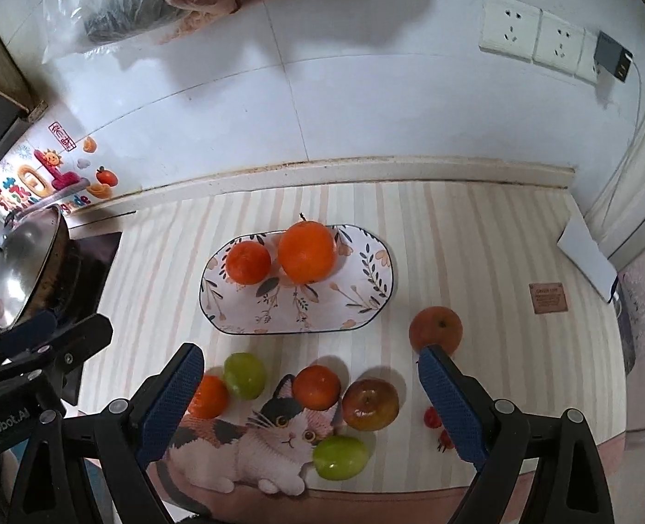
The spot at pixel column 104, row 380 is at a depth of 365 mm.
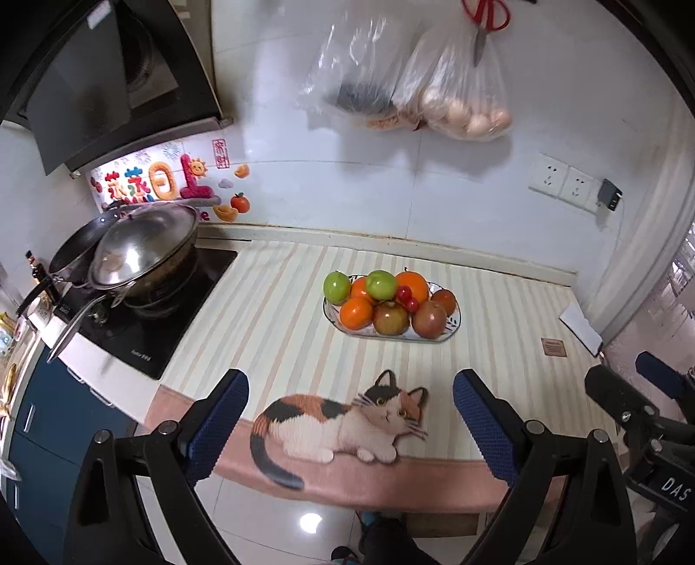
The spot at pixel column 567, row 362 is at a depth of 440 mm.
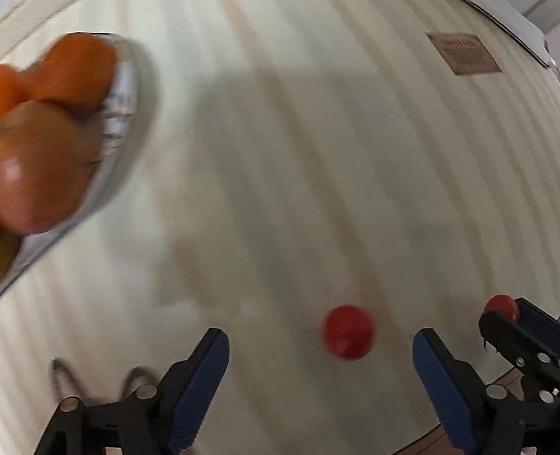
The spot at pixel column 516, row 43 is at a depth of 207 mm.
